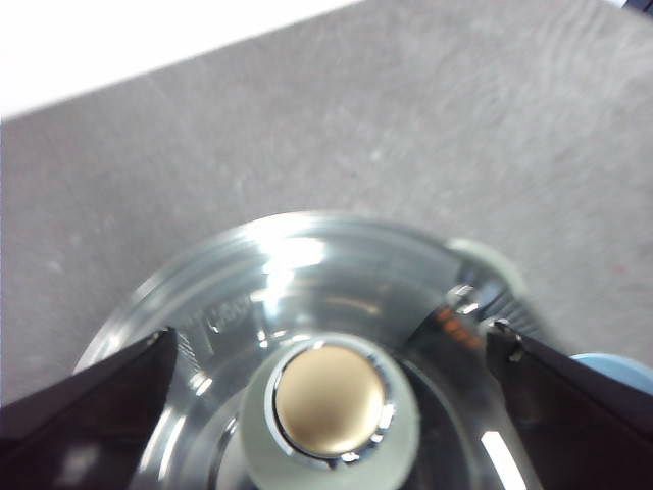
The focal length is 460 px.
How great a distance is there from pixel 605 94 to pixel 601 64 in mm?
70

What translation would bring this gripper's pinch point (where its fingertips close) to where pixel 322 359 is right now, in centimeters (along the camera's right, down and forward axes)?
(-0.4, 1.5, 3.7)

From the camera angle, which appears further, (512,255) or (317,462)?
(512,255)

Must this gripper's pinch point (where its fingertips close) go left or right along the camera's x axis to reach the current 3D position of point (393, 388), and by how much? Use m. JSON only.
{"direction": "right", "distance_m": 0.022}

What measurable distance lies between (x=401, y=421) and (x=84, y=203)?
404mm

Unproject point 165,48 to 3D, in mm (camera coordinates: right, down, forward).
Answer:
(-212, -248, 585)

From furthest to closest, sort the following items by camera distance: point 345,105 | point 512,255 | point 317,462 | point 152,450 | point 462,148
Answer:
point 345,105
point 462,148
point 512,255
point 152,450
point 317,462

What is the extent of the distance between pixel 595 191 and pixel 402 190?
20.6cm

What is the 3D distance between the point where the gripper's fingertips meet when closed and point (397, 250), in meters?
0.145

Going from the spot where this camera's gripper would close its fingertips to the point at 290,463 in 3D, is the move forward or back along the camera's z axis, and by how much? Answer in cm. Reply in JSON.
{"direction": "forward", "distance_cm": 3.7}

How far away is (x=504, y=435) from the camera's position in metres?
0.255

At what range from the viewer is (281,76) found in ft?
1.958

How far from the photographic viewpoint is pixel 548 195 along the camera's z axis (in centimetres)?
49.1

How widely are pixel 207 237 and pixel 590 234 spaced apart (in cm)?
37.4

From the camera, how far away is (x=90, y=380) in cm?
9.6

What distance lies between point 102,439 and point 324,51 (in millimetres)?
622

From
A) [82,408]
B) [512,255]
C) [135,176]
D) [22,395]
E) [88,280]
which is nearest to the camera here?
[82,408]

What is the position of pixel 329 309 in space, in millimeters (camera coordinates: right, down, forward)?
(-3, 41, 294)

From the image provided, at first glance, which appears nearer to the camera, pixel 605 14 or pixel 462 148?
pixel 462 148

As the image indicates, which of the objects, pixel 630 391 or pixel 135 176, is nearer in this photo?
pixel 630 391

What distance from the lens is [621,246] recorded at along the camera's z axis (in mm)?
454

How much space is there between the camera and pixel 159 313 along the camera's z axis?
0.806 ft

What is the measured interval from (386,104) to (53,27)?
37.3 cm

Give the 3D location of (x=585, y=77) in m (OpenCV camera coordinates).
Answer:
(0.335, -0.225, 0.621)

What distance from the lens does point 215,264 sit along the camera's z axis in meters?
0.262

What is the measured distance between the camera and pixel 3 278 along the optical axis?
40.5 centimetres

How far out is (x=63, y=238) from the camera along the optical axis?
43.2 cm
